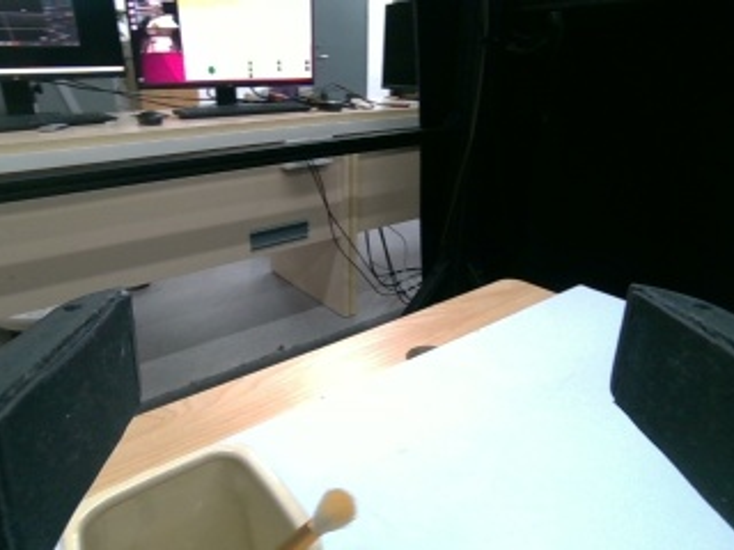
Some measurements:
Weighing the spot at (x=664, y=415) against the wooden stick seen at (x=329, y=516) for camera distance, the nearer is the spot at (x=664, y=415).
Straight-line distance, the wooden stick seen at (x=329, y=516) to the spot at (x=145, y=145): 4.1 feet.
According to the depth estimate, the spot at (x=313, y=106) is 5.6 feet from the camera.
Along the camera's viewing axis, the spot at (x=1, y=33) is 4.1 feet out.
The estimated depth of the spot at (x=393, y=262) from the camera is 6.8 feet.
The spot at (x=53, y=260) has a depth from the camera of 3.9 feet.
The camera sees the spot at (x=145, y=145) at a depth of 3.9 feet.
